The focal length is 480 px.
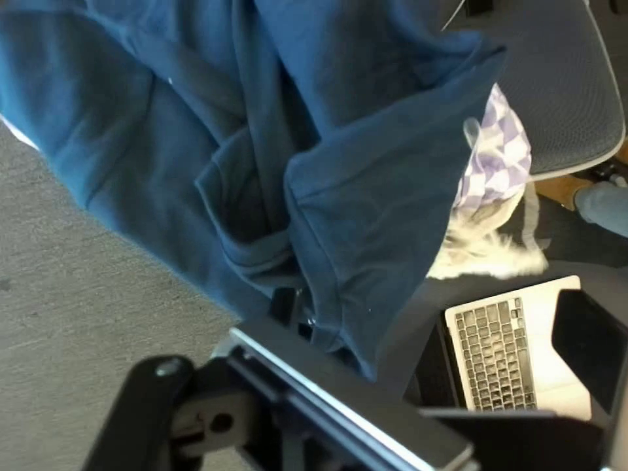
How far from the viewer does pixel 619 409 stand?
0.283 feet

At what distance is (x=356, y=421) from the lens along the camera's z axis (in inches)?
3.22

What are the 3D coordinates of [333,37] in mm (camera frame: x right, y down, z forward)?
(8, -79, 192)

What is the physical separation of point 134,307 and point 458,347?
1158mm

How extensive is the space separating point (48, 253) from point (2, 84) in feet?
4.800

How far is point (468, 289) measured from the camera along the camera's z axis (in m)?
0.733

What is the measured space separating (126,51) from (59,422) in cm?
189.5

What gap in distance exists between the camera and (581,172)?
1.490 m

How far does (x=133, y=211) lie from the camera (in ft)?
0.739

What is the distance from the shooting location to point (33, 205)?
145.8 centimetres

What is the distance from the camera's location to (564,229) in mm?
1550

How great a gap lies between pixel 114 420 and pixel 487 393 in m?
0.812

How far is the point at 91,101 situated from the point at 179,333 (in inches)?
58.79

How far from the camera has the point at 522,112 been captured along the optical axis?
29.5 centimetres

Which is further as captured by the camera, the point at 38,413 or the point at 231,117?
the point at 38,413

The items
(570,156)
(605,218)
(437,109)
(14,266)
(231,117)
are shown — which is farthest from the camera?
(14,266)

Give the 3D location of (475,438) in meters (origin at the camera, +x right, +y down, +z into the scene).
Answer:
(0.030, 0.037, 0.087)

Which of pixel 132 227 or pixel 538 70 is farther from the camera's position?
pixel 538 70

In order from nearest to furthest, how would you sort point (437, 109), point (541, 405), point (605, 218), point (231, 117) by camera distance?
point (437, 109), point (231, 117), point (541, 405), point (605, 218)

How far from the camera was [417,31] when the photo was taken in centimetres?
19.1

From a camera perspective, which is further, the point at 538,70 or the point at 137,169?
the point at 538,70

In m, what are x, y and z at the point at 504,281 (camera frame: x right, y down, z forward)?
(0.295, 0.072, 0.729)

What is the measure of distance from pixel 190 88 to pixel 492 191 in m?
0.169
